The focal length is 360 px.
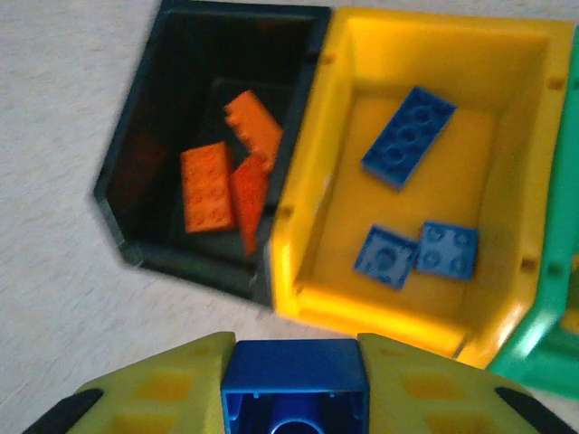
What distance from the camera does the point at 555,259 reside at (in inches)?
5.92

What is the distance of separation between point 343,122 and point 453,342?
0.15 m

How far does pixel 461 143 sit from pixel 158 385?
24.1 cm

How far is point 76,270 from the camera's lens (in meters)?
0.30

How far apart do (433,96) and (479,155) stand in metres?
0.05

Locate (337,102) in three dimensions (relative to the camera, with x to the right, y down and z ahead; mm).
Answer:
(28, -70, 208)

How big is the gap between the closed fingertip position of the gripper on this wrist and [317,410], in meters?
0.02

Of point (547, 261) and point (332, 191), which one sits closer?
point (547, 261)

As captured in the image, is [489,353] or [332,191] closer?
[489,353]

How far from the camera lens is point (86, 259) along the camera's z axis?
299mm

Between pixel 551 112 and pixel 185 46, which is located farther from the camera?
pixel 185 46

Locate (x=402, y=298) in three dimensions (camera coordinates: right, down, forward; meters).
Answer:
(0.072, 0.051, 0.230)

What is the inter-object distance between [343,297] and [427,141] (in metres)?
0.12

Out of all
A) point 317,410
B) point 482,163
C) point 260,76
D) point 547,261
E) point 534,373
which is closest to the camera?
point 317,410

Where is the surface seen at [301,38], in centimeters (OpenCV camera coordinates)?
(0.7, -11.4, 21.9)

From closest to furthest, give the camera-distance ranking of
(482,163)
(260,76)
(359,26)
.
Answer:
(359,26) → (482,163) → (260,76)

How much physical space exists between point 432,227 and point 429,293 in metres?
0.04

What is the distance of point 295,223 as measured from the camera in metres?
0.18

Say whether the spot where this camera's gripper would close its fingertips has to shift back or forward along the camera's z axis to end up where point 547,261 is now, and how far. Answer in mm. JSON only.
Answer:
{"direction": "forward", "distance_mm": 58}

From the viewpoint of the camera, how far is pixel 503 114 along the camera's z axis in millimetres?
224

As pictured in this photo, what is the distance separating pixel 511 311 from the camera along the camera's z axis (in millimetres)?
156

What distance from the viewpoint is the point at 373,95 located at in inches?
10.19

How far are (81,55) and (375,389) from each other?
16.10 inches

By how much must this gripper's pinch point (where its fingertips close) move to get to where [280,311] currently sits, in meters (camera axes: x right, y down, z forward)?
(-0.008, 0.021, 0.124)

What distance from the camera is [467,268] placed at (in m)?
0.21

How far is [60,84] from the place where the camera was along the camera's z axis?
34.7cm

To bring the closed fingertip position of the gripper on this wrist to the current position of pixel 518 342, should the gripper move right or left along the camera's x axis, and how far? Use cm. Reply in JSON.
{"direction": "right", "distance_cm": 10.6}
